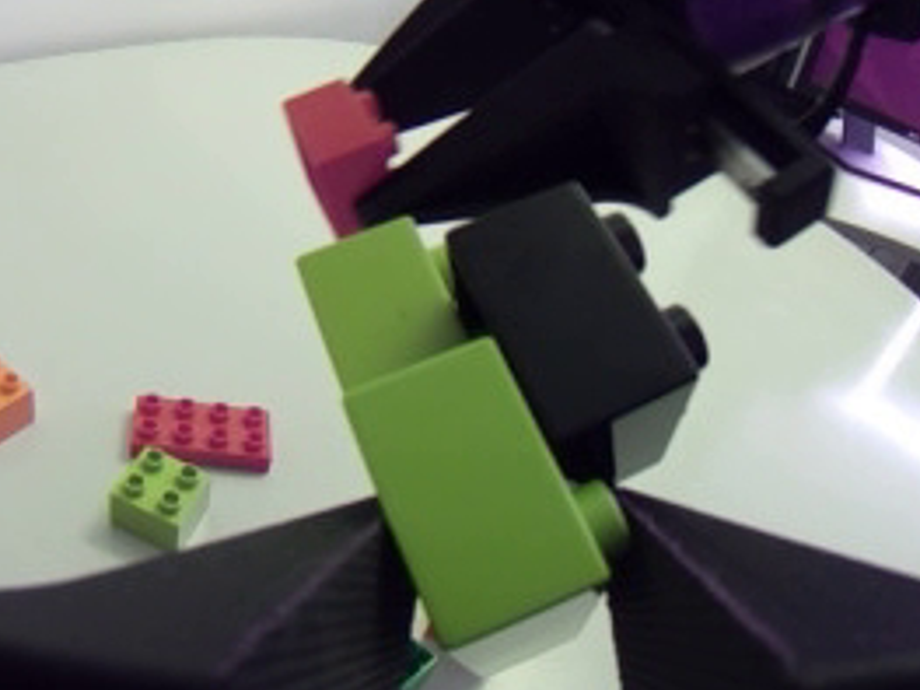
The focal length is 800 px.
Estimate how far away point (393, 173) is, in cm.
19.9
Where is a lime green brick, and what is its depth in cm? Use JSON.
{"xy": [453, 453], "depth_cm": 8.9}
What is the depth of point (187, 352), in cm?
38.3
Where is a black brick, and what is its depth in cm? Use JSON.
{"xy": [571, 323], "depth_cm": 9.9}
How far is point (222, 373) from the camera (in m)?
0.380
